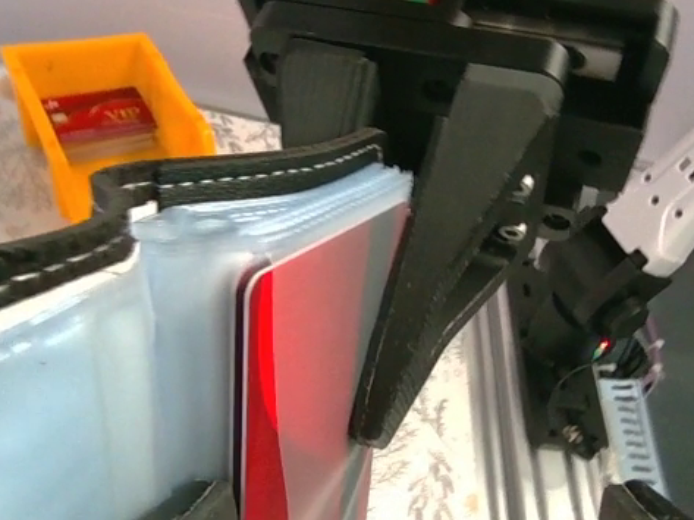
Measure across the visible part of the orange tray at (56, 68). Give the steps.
Physical size ~ 13.9 cm
Edges: (26, 142), (169, 70)
Size in pixels = sqrt((169 - 26)**2 + (142 - 70)**2) = 160 px
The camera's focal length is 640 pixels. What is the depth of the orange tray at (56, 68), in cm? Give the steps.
Distance = focal length * physical size / size in pixels = 640 * 13.9 / 160 = 55.6 cm
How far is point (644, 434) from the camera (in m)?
0.546
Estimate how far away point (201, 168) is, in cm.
8.7
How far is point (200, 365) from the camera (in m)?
0.080
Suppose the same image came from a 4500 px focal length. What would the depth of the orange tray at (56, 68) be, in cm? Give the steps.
Distance = focal length * physical size / size in pixels = 4500 * 13.9 / 160 = 390.9 cm
